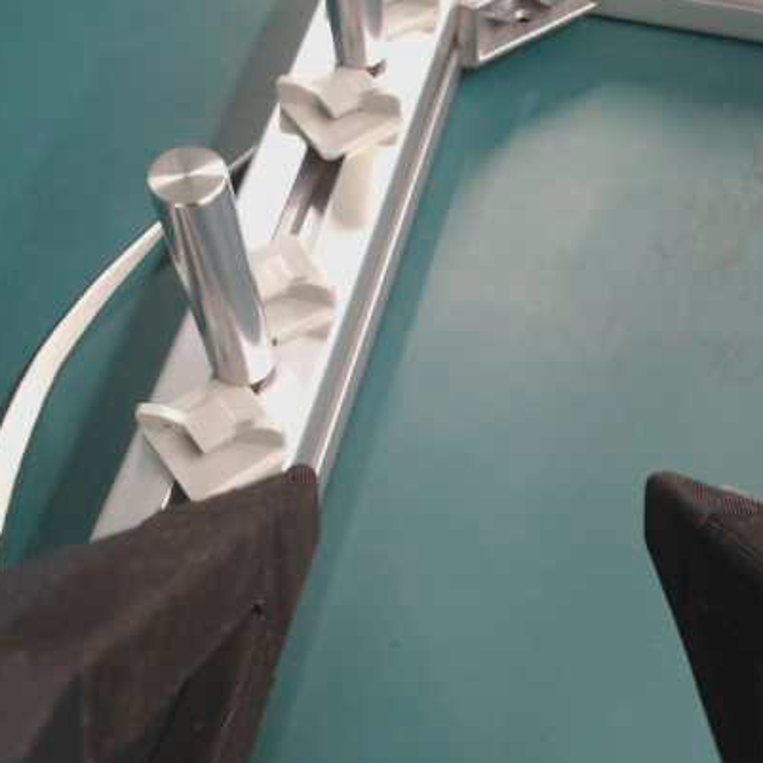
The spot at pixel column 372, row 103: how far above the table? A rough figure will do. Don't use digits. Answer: Four centimetres.
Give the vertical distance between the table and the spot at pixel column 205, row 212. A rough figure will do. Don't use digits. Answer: Eight centimetres.
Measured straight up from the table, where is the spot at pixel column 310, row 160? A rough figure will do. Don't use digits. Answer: Three centimetres.
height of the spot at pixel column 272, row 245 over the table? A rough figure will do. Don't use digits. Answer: Three centimetres.
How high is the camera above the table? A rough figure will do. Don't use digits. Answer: Twenty-two centimetres.
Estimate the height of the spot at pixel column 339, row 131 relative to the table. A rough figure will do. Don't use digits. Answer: Three centimetres.
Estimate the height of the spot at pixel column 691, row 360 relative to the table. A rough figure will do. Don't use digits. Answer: Zero centimetres.
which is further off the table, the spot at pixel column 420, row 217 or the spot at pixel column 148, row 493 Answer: The spot at pixel column 148, row 493.
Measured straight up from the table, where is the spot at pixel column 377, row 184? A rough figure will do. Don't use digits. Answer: Three centimetres.
